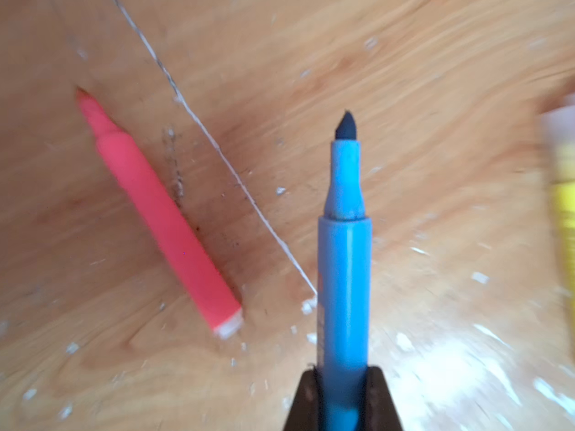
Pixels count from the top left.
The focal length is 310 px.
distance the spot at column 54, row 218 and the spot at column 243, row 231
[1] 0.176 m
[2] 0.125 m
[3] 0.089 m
[3] 0.089 m
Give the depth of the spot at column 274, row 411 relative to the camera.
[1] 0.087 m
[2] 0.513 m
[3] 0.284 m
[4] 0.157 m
[4] 0.157 m
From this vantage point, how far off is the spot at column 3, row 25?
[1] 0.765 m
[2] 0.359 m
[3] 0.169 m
[3] 0.169 m
